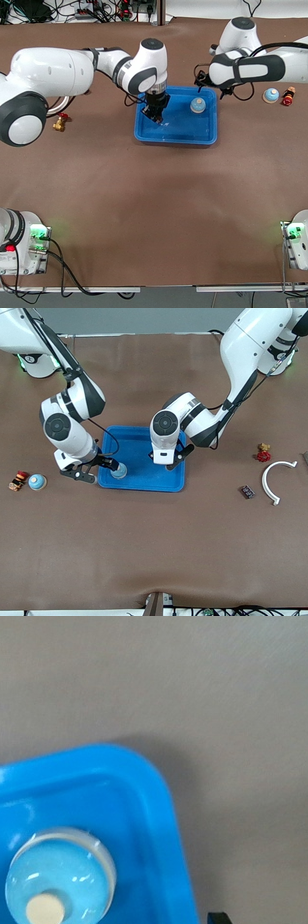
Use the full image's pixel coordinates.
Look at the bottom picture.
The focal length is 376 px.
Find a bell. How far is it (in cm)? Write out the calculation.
Location: (60, 884)
Opposite edges: (22, 846), (98, 922)
Size in the image = sqrt((98 - 22)^2 + (922 - 846)^2) = 107 px
Physical size: about 6.0 cm
Distance = focal length * physical size / size in the image = 376 * 6.0 / 107 = 21.1 cm
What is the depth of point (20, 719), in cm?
21.8
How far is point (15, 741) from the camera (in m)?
0.221
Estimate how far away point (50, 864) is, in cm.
19.8
